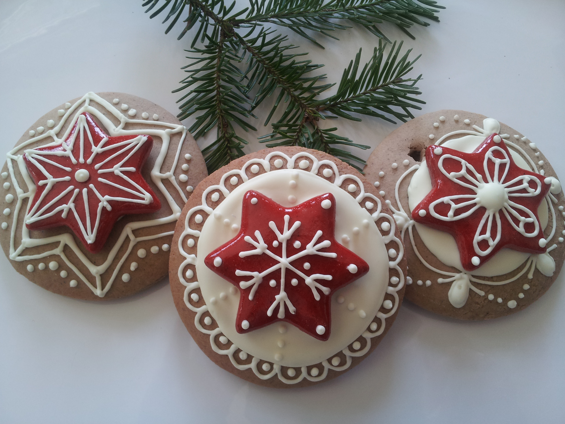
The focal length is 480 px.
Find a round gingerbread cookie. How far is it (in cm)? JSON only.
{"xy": [286, 267], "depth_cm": 16.6}
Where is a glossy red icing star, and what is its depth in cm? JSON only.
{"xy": [286, 263], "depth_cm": 16.6}
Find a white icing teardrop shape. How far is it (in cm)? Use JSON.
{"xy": [459, 290], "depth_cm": 19.7}
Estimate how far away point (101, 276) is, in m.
0.203
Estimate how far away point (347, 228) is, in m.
0.179
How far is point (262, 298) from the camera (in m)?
0.168
